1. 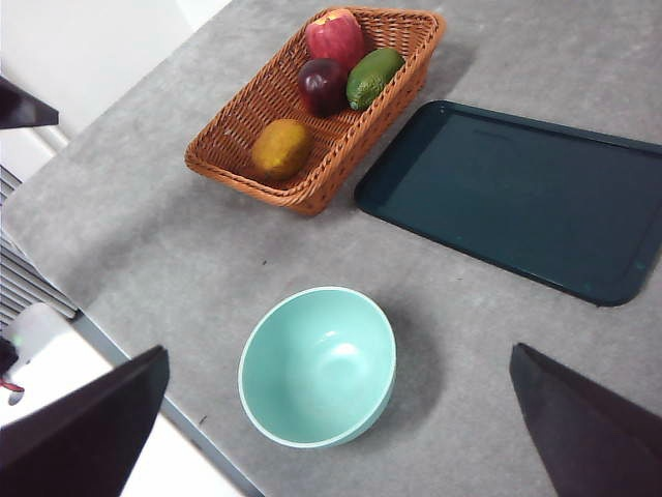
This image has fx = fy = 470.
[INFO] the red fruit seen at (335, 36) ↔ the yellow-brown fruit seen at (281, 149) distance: 16 cm.
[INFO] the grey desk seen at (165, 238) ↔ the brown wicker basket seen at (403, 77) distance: 32 cm.
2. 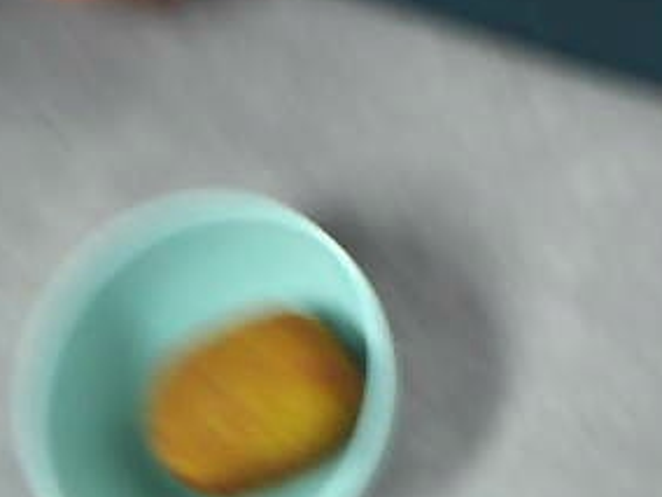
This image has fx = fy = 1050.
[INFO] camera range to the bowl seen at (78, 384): 34 cm.
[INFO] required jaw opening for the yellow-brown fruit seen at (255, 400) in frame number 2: 7 cm.
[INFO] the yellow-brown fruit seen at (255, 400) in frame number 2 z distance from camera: 32 cm.
